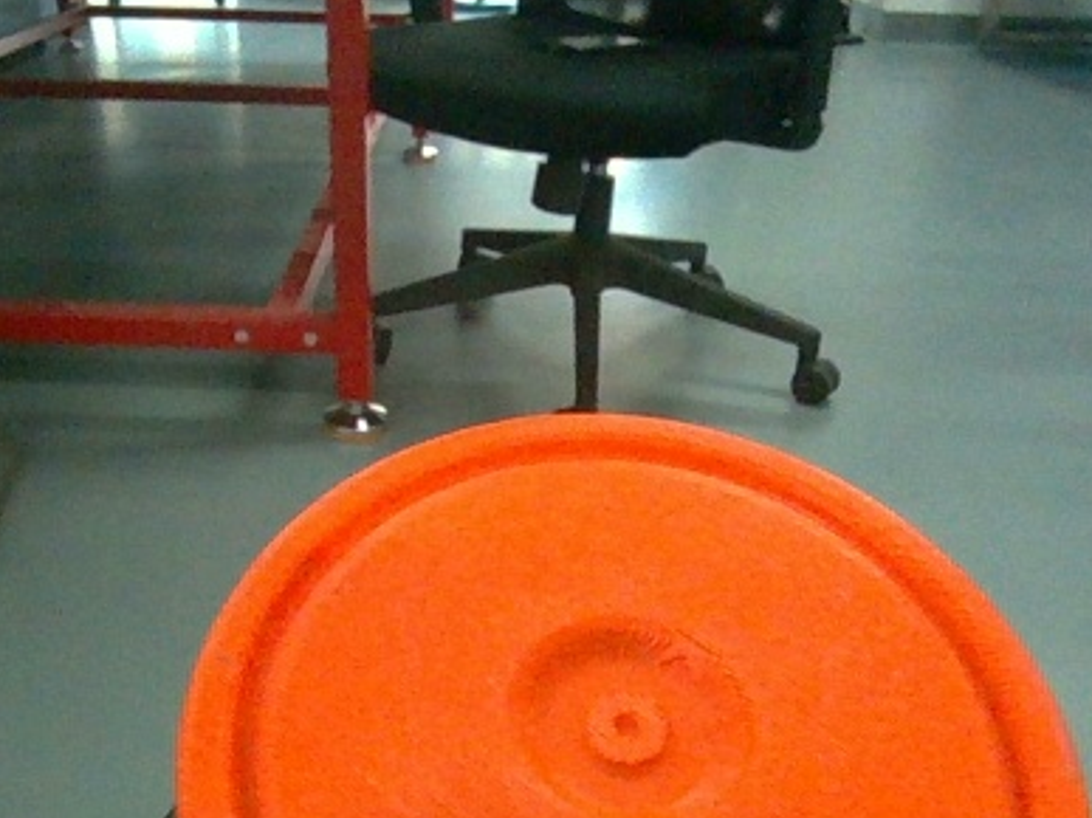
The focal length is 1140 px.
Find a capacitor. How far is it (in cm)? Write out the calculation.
Pixel: (639, 788)
Opposite edges: (179, 791), (1084, 791)
Apparent size = 1084 - 179 = 905 px
True size ~ 5.0 cm
Depth = focal length * true size / apparent size = 1140 * 5.0 / 905 = 6.3 cm
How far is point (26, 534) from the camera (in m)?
1.208
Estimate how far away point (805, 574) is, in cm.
6.7
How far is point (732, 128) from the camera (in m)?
1.248
